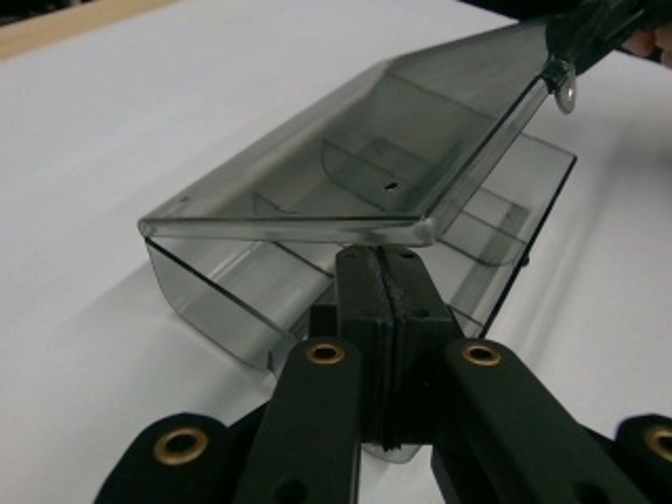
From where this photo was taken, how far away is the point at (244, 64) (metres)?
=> 0.363 m
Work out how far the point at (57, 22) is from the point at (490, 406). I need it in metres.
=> 0.515 m
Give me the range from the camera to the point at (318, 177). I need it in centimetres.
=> 26.1 cm
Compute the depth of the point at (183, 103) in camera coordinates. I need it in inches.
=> 12.5 in
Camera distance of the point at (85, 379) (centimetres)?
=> 18.0 cm
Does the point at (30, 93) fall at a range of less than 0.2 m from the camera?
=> No
